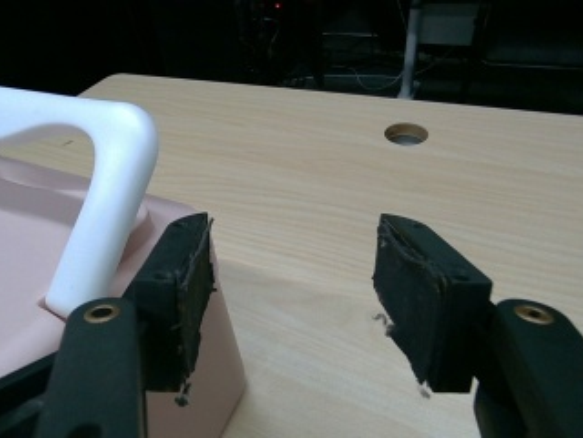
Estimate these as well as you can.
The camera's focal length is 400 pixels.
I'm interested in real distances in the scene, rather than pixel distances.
Input: How far apart, point to point, are pixel (x=531, y=280) and pixel (x=467, y=223)?
Output: roughly 71 mm
Input: How far apart, point to point, are pixel (x=272, y=137) and pixel (x=487, y=92)?
Output: roughly 1578 mm
Input: How far apart, point to point, are pixel (x=439, y=52) and pixel (x=449, y=322)?
Output: roughly 2005 mm
Input: Check the photo: how much farther is pixel (x=312, y=203) than pixel (x=449, y=322)?
Output: roughly 332 mm
Input: Camera distance of pixel (x=467, y=223)?
Output: roughly 370 mm
Input: From the camera's point of view, is pixel (x=272, y=137) or pixel (x=487, y=92) farther away?
Output: pixel (x=487, y=92)
